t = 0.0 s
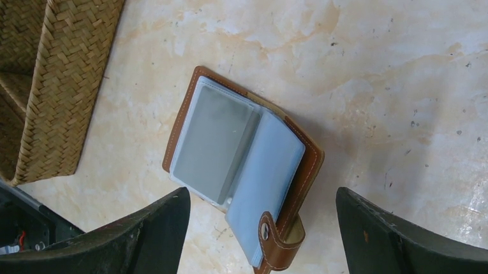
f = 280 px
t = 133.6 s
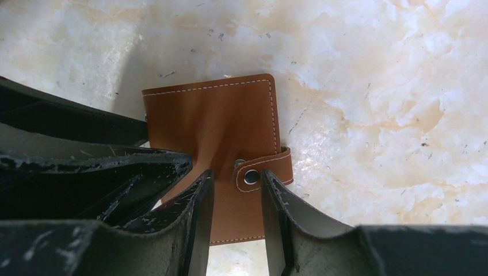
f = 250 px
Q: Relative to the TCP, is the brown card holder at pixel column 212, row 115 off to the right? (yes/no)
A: No.
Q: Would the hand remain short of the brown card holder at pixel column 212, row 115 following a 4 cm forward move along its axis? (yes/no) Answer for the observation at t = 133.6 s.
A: No.
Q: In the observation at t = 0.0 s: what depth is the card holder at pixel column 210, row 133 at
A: 22.3 cm.
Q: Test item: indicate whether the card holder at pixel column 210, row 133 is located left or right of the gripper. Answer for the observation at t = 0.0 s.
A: Left.
